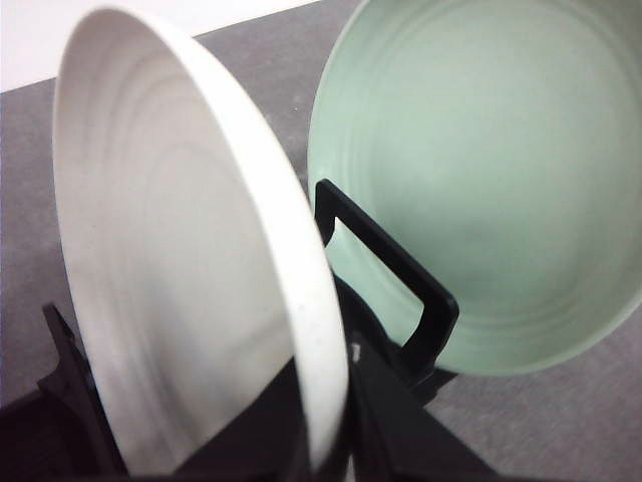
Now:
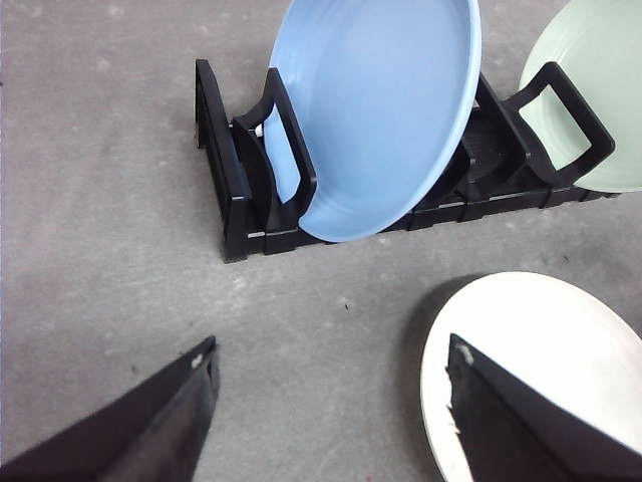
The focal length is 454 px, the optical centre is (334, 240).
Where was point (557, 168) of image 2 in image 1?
[399, 344]
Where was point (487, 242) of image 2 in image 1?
out of view
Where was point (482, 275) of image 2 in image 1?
out of view
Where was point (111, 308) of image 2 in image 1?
out of view
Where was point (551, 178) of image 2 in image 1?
[392, 370]
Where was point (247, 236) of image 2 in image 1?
out of view
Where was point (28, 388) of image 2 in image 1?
out of view
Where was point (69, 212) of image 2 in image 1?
out of view
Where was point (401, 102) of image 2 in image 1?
out of view
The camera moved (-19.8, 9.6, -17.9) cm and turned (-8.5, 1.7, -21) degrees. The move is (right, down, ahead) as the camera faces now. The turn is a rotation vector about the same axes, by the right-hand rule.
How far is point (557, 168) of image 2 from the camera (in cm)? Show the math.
In image 1: (399, 344)
Lens distortion: small
Without the rotation = (399, 344) rotated by (8.5, -1.7, 21) degrees = (356, 290)
Disparity in x = 356 - 557 = -201 px
Pixels from centre = 356 - 334 = 22 px
Depth = (focal length * move right - pixels from centre * move ahead) / disparity = (454 * (-19.8) - 22 * (-17.9)) / (-201) = (-8989.2 - (-393.8)) / (-201) = -8595.4 / (-201) = 42.8 cm
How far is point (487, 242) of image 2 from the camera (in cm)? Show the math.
In image 1: out of view, so can't triangulate
Depth by eye: about 40.5 cm
